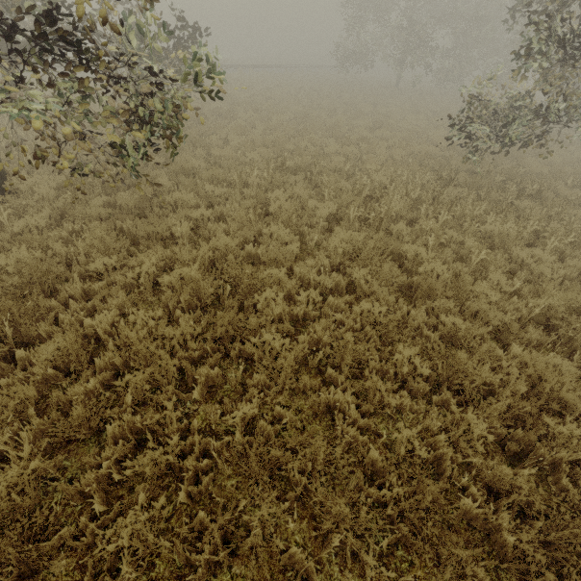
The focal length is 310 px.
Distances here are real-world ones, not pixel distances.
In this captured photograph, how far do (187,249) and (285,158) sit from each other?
17.0 ft

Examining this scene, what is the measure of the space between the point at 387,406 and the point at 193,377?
2514 mm

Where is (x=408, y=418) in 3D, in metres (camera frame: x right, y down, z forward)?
(1.50, 1.63, 3.93)

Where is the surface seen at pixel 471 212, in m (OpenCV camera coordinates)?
(4.63, -2.00, 7.86)

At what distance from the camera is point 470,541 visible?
3.00 metres

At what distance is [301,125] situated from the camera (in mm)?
14890

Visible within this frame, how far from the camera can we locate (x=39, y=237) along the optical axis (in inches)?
220

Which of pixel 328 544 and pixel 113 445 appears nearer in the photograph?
pixel 328 544

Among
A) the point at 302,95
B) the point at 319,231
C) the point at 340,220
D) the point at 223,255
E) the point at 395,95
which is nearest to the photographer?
the point at 223,255

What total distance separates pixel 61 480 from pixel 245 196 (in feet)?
21.8

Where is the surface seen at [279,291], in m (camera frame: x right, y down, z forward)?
(-0.18, 0.02, 5.14)

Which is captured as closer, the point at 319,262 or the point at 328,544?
the point at 328,544

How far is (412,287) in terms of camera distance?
6045 millimetres

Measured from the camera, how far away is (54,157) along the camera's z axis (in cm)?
970

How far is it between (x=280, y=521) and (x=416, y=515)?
127 cm

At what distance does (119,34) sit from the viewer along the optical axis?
296 centimetres

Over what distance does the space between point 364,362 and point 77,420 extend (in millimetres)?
3414

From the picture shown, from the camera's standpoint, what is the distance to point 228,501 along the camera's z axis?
3090mm

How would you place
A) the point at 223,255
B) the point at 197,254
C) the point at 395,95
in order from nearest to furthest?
the point at 197,254 < the point at 223,255 < the point at 395,95

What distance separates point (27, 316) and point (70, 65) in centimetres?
337

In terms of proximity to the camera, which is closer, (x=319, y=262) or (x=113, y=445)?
(x=113, y=445)

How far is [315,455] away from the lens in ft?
10.5

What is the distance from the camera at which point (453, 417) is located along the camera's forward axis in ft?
12.5
